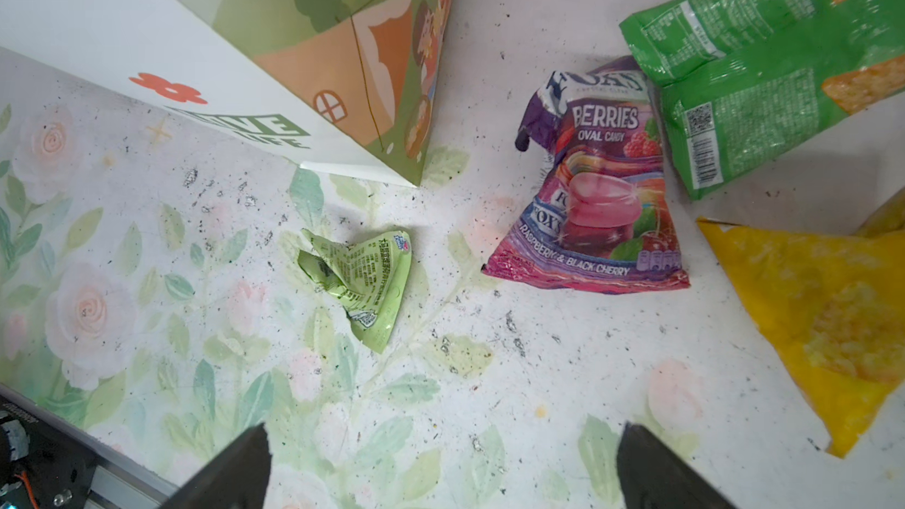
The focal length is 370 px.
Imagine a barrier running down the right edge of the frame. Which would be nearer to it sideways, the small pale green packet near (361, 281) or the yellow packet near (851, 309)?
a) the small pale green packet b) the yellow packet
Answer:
b
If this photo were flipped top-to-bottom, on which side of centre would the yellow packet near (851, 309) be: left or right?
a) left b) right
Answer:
b
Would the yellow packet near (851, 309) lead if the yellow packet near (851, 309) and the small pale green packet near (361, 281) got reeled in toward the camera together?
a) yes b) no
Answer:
a
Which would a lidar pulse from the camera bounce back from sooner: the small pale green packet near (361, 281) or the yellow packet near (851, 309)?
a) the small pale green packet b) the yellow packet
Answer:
b
